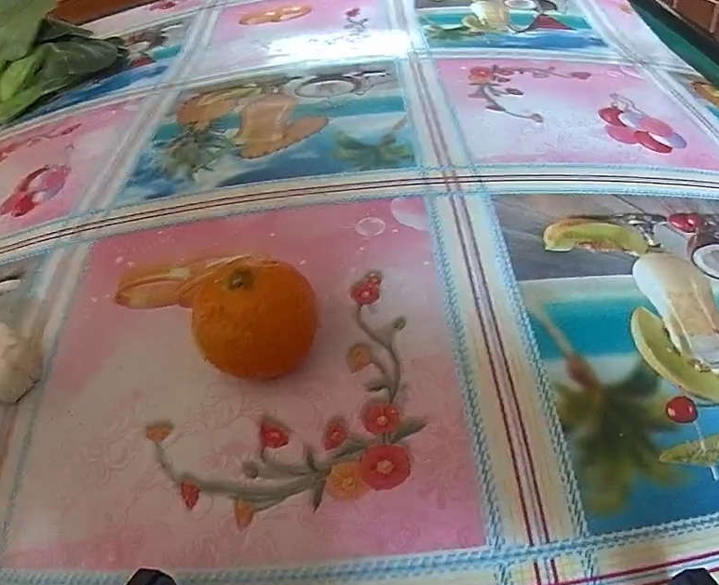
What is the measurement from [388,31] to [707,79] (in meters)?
0.20

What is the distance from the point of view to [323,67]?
29.6 centimetres

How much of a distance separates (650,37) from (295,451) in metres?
0.37

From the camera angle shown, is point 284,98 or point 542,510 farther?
point 284,98

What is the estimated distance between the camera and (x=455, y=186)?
0.645ft

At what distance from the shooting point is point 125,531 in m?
0.11

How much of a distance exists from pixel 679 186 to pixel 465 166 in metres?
0.08

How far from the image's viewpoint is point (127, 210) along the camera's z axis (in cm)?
20.8

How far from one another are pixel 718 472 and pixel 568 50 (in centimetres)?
27.8

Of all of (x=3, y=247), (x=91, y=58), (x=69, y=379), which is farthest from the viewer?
(x=91, y=58)

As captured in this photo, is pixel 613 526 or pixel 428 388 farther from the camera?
pixel 428 388

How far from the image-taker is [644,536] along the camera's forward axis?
0.10m

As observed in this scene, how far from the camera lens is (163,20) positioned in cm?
40.3

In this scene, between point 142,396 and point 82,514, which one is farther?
point 142,396

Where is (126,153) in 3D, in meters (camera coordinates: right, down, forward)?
(-0.108, -0.068, 0.247)

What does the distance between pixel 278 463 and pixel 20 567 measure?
70mm

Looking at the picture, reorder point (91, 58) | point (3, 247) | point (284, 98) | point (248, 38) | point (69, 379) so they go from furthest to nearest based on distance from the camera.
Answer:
point (248, 38)
point (91, 58)
point (284, 98)
point (3, 247)
point (69, 379)

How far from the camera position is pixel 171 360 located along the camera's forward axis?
0.491 feet

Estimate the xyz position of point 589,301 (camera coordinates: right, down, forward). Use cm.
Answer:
(6.4, 0.1, 15.3)

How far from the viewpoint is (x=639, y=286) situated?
0.16 meters

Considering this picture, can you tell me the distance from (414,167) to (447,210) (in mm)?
31

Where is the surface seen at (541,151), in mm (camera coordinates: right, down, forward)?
(70, -58, 215)

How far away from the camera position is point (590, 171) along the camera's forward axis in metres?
0.20
